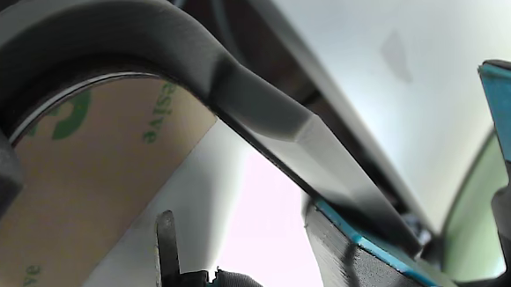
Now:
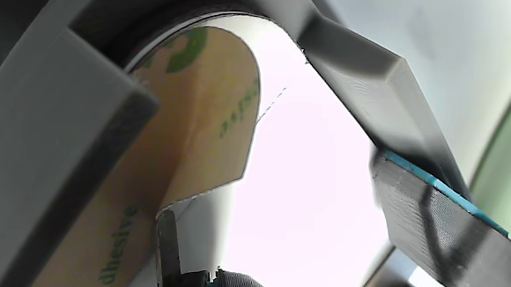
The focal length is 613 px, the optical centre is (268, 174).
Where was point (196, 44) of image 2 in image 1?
[81, 108]
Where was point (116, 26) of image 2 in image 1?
[7, 91]
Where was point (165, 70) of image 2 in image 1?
[51, 137]
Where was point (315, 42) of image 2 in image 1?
[228, 95]
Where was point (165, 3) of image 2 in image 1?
[56, 64]
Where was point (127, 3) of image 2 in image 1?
[16, 68]
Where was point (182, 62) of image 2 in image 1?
[70, 127]
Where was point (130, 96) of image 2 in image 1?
out of view
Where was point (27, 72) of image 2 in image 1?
out of view
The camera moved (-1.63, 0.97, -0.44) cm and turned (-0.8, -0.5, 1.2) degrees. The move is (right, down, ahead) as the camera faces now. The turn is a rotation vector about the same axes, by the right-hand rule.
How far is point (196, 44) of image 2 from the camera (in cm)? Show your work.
Same point in image 1: (81, 108)
Lens distortion: too large to triangulate
Estimated depth ≈ 9.2 cm
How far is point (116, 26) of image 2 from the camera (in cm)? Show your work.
Same point in image 1: (7, 91)
Lens distortion: too large to triangulate
Estimated depth ≈ 8.9 cm
